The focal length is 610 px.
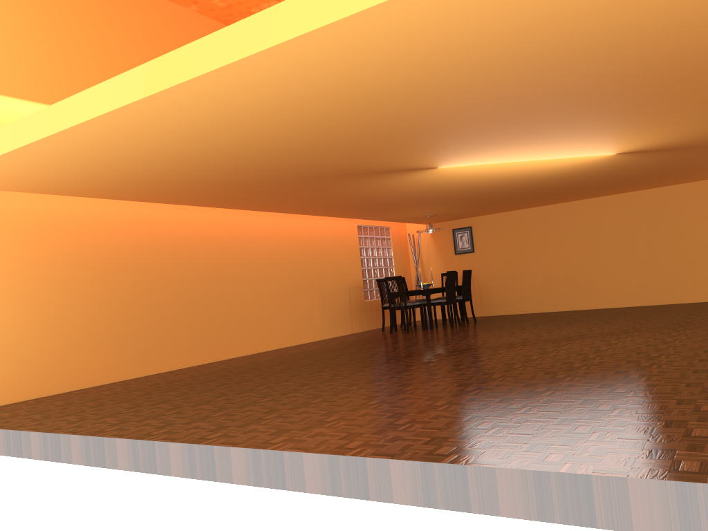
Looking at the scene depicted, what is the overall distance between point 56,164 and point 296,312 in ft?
15.0

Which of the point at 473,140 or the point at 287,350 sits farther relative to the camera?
the point at 287,350

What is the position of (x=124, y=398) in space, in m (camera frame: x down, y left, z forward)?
(1.03, 1.77, 4.74)

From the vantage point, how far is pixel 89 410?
4318mm

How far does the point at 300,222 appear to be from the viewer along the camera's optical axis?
8673 mm

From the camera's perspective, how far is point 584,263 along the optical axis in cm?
959

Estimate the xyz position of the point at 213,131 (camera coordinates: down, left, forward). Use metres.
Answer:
(-0.83, 0.87, 3.77)

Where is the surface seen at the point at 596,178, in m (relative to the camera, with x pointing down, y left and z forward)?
(-1.05, -2.94, 7.45)

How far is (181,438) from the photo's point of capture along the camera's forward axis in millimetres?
3083

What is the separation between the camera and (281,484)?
2623 mm

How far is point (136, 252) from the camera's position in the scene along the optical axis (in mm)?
6331

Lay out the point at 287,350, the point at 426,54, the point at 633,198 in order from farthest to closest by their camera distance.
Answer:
the point at 633,198 > the point at 287,350 > the point at 426,54

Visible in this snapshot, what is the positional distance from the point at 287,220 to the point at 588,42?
232 inches

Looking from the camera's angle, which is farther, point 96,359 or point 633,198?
point 633,198

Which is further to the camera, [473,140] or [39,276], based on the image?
[39,276]

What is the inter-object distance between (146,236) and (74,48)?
1953 mm

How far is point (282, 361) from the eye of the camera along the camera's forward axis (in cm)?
630

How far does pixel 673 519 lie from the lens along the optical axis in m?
1.80

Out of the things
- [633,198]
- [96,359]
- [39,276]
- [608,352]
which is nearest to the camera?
[608,352]

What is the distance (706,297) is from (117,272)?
7806 millimetres

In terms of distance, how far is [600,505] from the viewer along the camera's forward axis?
1.91 metres

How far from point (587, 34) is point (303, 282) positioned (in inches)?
243

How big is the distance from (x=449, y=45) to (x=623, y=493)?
1.97 m
